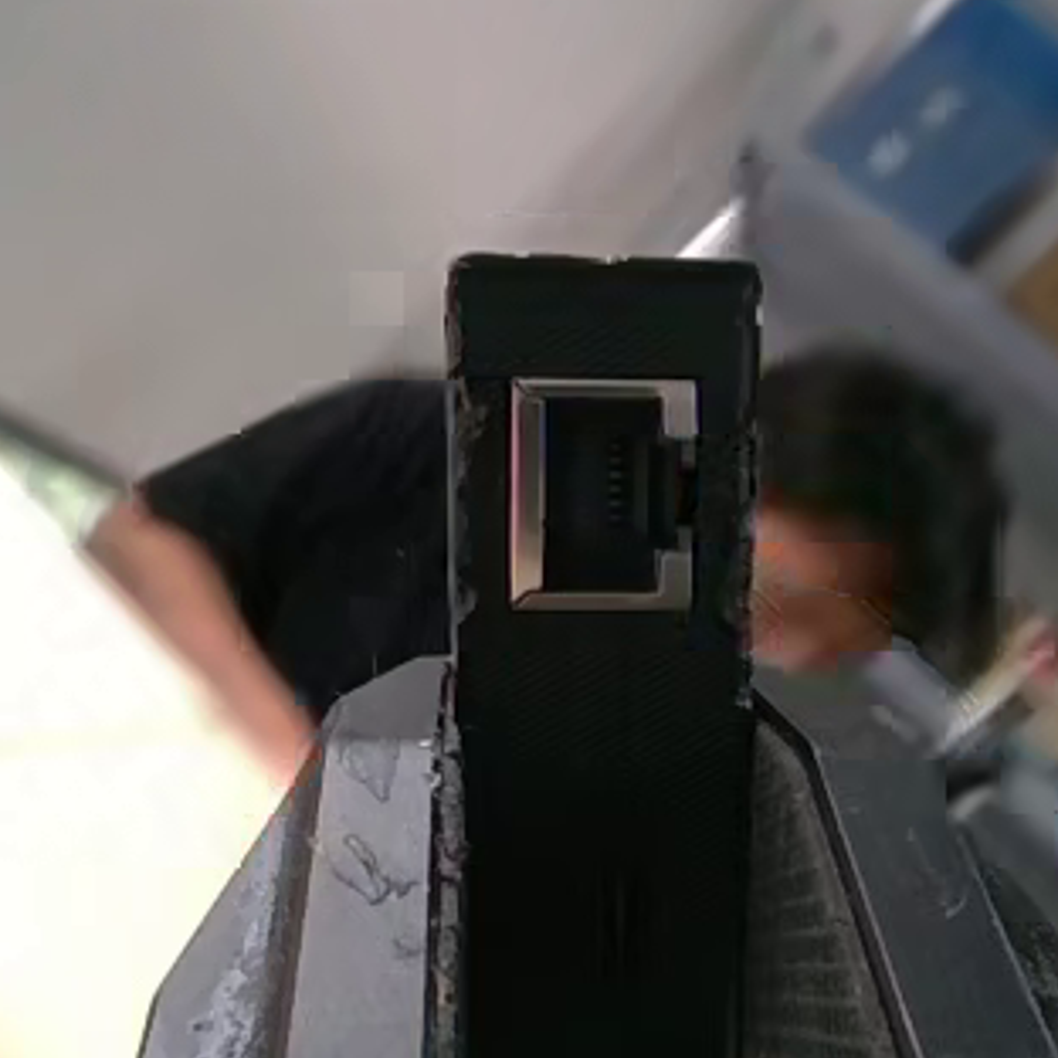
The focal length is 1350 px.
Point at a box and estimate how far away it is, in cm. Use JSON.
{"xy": [598, 798], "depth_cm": 8.8}
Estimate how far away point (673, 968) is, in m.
0.088
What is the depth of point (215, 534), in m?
0.926
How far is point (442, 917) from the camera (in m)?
0.067
